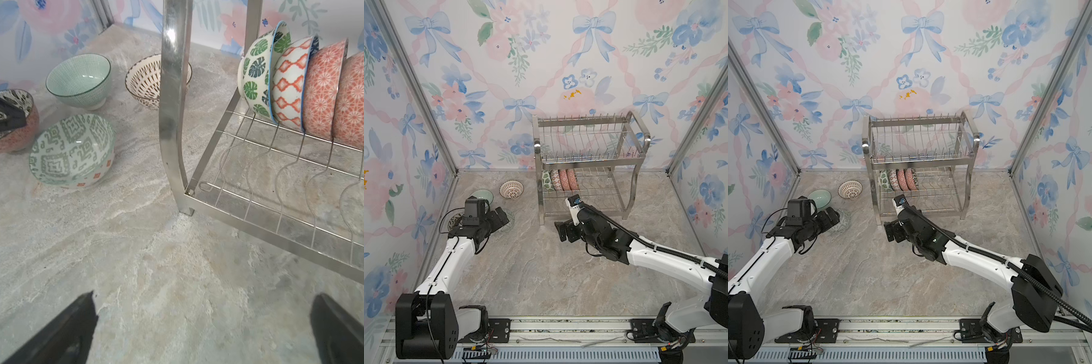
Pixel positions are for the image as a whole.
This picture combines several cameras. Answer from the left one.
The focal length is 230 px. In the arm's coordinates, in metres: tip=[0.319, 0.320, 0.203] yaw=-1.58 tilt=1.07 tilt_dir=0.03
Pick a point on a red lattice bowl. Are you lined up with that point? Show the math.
Red lattice bowl: at (287, 84)
Where the gripper would land if it went straight down: (213, 328)
Error right in the image ≈ 0.098 m
Error up in the image ≈ 0.227 m
Image right, in the arm's axes = (cos(yaw), sin(yaw)) = (cos(-1.58), sin(-1.58)) = (-0.009, -1.000)
Image up, in the arm's axes = (-sin(yaw), cos(yaw)) = (1.000, -0.009)
Move = error right * image right + error up * image up = 0.098 * (-0.009, -1.000) + 0.227 * (1.000, -0.009) = (0.226, -0.100) m
Goal = tip + move = (0.319, 0.320) + (0.226, -0.100) = (0.545, 0.220) m
Distance to move = sqrt(0.226^2 + (-0.100)^2) = 0.247 m
Lined up (within 0.02 m)? 0.247 >= 0.02, so no
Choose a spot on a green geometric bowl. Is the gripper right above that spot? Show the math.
Green geometric bowl: at (72, 155)
Where the gripper would land if it went straight down: (213, 328)
Error right in the image ≈ -0.221 m
Error up in the image ≈ 0.224 m
Image right, in the arm's axes = (cos(yaw), sin(yaw)) = (cos(-1.58), sin(-1.58)) = (-0.009, -1.000)
Image up, in the arm's axes = (-sin(yaw), cos(yaw)) = (1.000, -0.009)
Move = error right * image right + error up * image up = -0.221 * (-0.009, -1.000) + 0.224 * (1.000, -0.009) = (0.226, 0.219) m
Goal = tip + move = (0.319, 0.320) + (0.226, 0.219) = (0.545, 0.539) m
Distance to move = sqrt(0.226^2 + 0.219^2) = 0.315 m
Lined up (within 0.02 m)? 0.315 >= 0.02, so no
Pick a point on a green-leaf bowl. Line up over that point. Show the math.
Green-leaf bowl: at (259, 73)
Where the gripper would land if it went straight down: (213, 328)
Error right in the image ≈ 0.067 m
Error up in the image ≈ 0.243 m
Image right, in the arm's axes = (cos(yaw), sin(yaw)) = (cos(-1.58), sin(-1.58)) = (-0.009, -1.000)
Image up, in the arm's axes = (-sin(yaw), cos(yaw)) = (1.000, -0.009)
Move = error right * image right + error up * image up = 0.067 * (-0.009, -1.000) + 0.243 * (1.000, -0.009) = (0.242, -0.069) m
Goal = tip + move = (0.319, 0.320) + (0.242, -0.069) = (0.561, 0.251) m
Distance to move = sqrt(0.242^2 + (-0.069)^2) = 0.252 m
Lined up already (within 0.02 m)? 0.252 >= 0.02, so no
